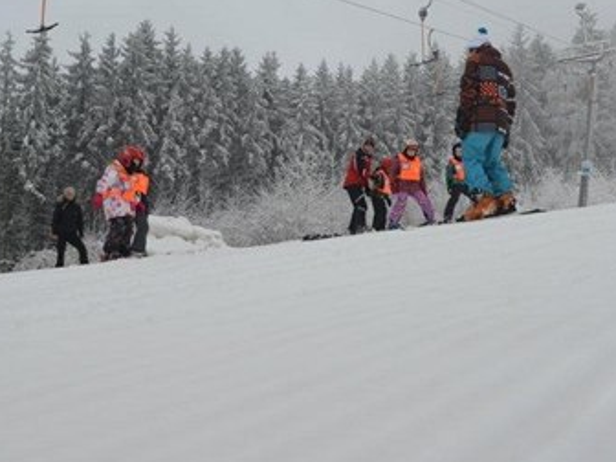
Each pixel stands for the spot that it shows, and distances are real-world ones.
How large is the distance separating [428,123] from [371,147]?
36.4 meters

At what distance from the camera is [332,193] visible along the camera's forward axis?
55.4ft

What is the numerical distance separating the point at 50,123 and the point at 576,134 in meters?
30.8

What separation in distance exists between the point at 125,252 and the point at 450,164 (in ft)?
19.4

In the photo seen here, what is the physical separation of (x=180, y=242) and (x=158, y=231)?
69cm

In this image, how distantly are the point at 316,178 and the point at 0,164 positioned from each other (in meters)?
21.9

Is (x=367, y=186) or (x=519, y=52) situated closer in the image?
(x=367, y=186)

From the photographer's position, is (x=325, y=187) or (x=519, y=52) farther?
(x=519, y=52)

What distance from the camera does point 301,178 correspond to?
17.2 metres

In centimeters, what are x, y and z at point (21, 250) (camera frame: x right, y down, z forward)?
(-1400, 89, 3111)

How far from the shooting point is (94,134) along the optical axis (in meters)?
35.1

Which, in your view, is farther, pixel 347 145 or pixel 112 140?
pixel 347 145

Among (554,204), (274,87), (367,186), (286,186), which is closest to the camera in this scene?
(367,186)

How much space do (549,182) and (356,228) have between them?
48.8ft

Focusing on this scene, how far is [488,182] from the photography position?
311 inches

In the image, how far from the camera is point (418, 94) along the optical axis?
144 ft

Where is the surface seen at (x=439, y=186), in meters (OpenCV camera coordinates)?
(4.66, -1.61, 21.19)

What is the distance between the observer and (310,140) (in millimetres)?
41600

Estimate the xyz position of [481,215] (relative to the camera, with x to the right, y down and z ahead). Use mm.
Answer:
(2303, -213, 7903)

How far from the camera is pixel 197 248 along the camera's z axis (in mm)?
11877

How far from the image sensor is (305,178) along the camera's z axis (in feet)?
55.3

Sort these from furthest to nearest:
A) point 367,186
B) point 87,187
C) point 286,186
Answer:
1. point 87,187
2. point 286,186
3. point 367,186

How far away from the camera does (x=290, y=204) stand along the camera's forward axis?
15904mm
